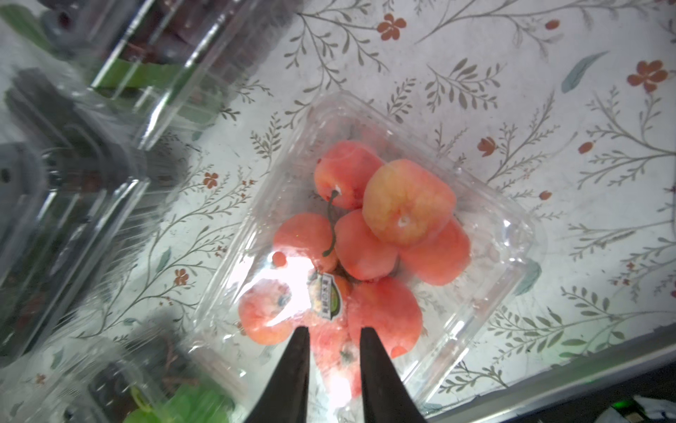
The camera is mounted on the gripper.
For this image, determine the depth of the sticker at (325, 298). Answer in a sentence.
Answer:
From the lens, the sticker at (325, 298) is about 14.3 centimeters away.
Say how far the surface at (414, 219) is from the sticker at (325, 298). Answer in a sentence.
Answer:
A straight line from the surface at (414, 219) to the sticker at (325, 298) would be 6.9 centimeters long.
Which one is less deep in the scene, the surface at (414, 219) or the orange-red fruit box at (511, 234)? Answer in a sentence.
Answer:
Depth-wise, of the surface at (414, 219) and the orange-red fruit box at (511, 234), the nearer is the surface at (414, 219).
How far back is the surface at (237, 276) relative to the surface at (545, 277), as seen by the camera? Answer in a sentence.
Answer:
From the viewpoint, the surface at (237, 276) is farther than the surface at (545, 277) by approximately 4.1 centimeters.
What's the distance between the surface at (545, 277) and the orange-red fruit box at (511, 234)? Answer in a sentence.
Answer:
The real-world distance between the surface at (545, 277) and the orange-red fruit box at (511, 234) is approximately 3.7 centimeters.
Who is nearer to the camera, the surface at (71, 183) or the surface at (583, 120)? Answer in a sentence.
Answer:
Of the surface at (71, 183) and the surface at (583, 120), the one in front from the camera's view is the surface at (71, 183).
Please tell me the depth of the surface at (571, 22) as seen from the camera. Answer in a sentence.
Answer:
Relative to the camera, the surface at (571, 22) sits at a depth of 15.6 centimeters.
